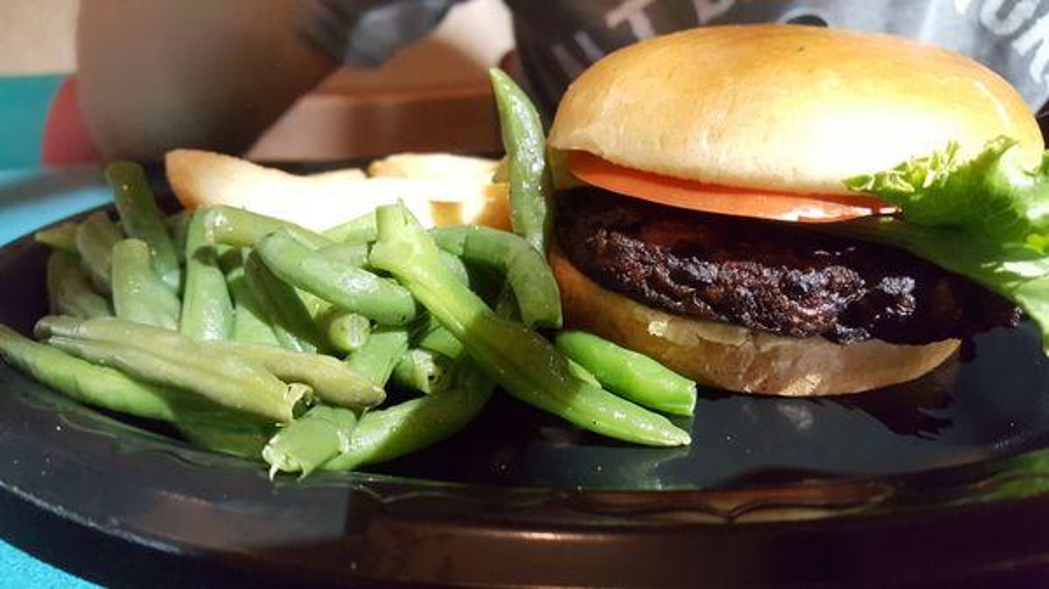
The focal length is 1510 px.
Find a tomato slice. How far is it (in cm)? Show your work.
Location: (722, 194)
Endpoints: (572, 173), (894, 212)
Apparent size = sqrt((894 - 572)^2 + (212 - 173)^2) = 324 px
Physical size: about 7.2 cm
Depth = focal length * physical size / apparent size = 1510 * 7.2 / 324 = 33.6 cm
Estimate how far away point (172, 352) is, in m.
0.313
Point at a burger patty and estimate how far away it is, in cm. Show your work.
Location: (770, 275)
Endpoints: (560, 233), (1018, 320)
Apparent size = sqrt((1018 - 560)^2 + (320 - 233)^2) = 466 px
Physical size: about 10.4 cm
Depth = focal length * physical size / apparent size = 1510 * 10.4 / 466 = 33.7 cm
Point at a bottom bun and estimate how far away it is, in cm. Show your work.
Location: (740, 346)
Endpoints: (565, 311), (939, 364)
Apparent size = sqrt((939 - 565)^2 + (364 - 311)^2) = 378 px
Physical size: about 8.7 cm
Depth = focal length * physical size / apparent size = 1510 * 8.7 / 378 = 34.8 cm
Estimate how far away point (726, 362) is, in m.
0.347
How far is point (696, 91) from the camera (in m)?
0.346
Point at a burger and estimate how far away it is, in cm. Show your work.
Location: (789, 203)
Endpoints: (555, 196), (1044, 193)
Apparent size = sqrt((1044 - 555)^2 + (196 - 193)^2) = 489 px
Physical size: about 11.0 cm
Depth = focal length * physical size / apparent size = 1510 * 11.0 / 489 = 34.0 cm
